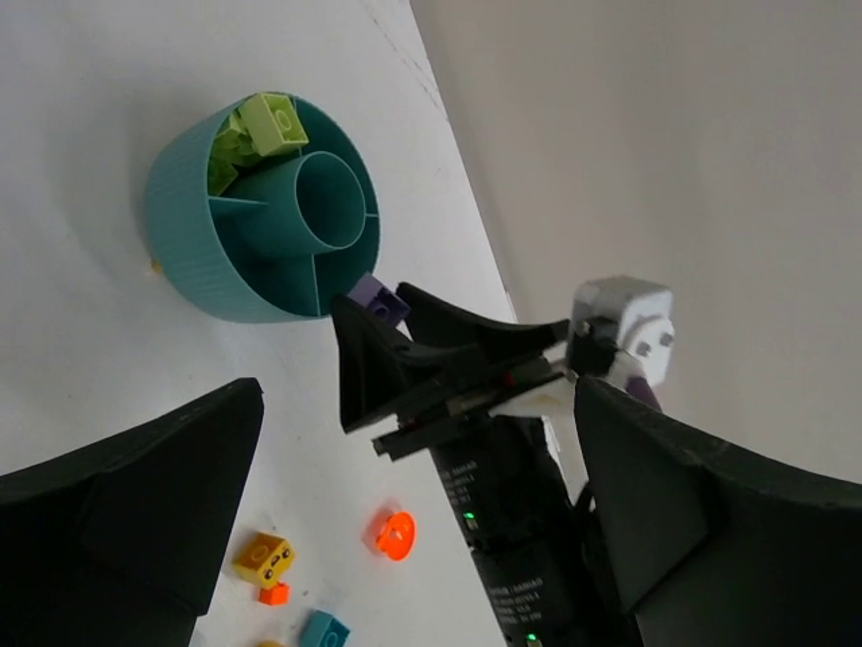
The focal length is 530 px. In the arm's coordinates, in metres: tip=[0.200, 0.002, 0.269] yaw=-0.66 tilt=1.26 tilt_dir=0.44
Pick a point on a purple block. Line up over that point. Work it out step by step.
Purple block: pixel (369, 293)
Spot straight below the gripper: (44, 393)
Gap right in the picture ~ 0.106 m
Gap up in the picture ~ 0.058 m
Picture right, in the arm's axes = (cos(yaw), sin(yaw)) = (cos(-0.66), sin(-0.66)) = (0.790, -0.613)
Picture up, in the arm's axes = (-sin(yaw), cos(yaw)) = (0.613, 0.790)
Move = gap right * picture right + gap up * picture up = 0.106 * (0.790, -0.613) + 0.058 * (0.613, 0.790) = (0.119, -0.019) m
New position = tip + move = (0.200, 0.002) + (0.119, -0.019) = (0.319, -0.017) m
Length of the move = sqrt(0.119**2 + (-0.019)**2) = 0.121 m
Lined up before moving (within 0.02 m)? 0.121 >= 0.02, so no
